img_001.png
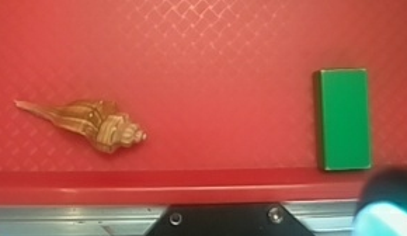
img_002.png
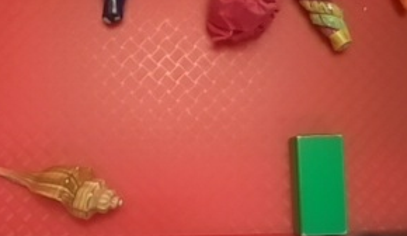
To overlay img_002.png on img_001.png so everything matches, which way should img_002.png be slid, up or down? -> up
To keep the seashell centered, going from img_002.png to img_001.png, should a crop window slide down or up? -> up
